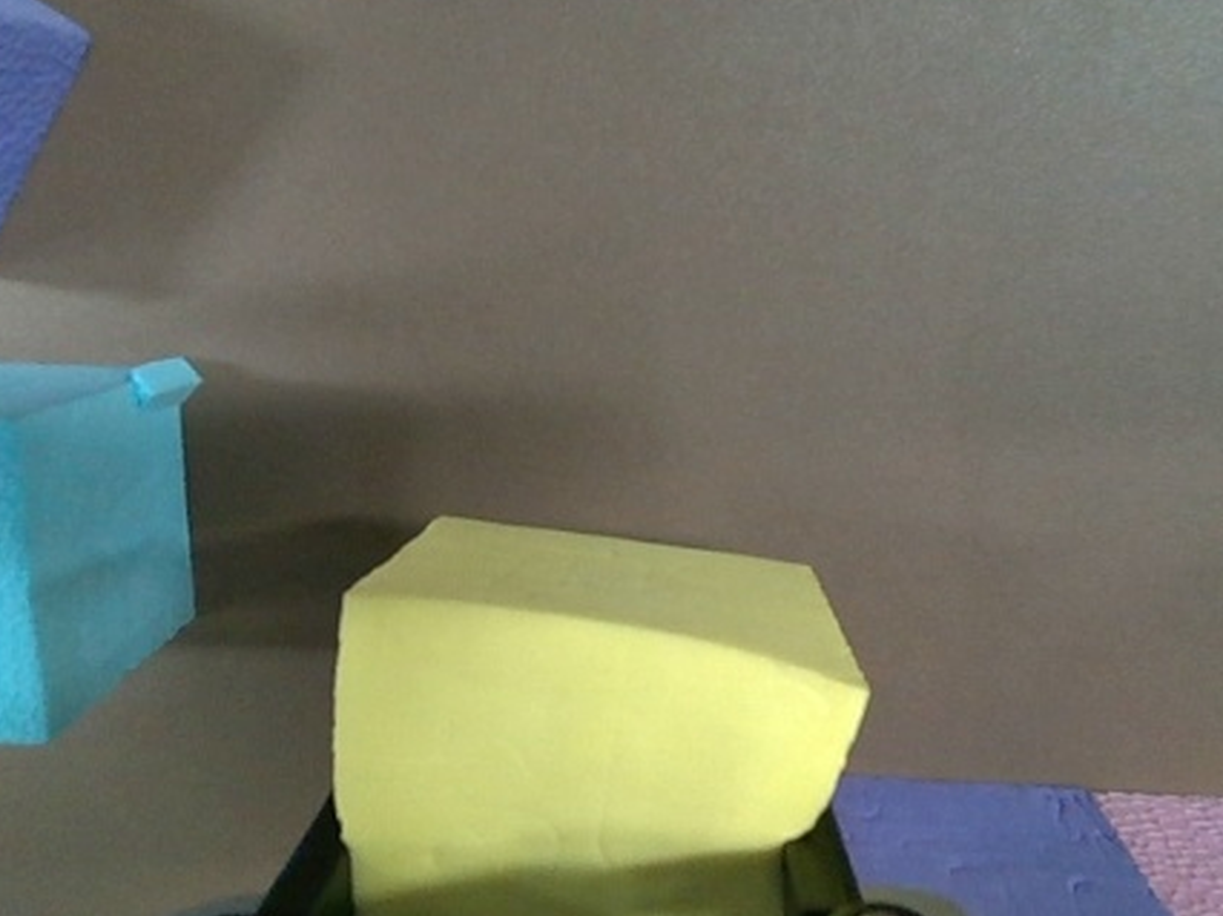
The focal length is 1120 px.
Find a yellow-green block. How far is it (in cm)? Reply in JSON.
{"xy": [592, 730], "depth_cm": 13.0}
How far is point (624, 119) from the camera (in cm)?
22.8
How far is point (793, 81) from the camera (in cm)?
22.5
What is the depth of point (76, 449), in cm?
20.3
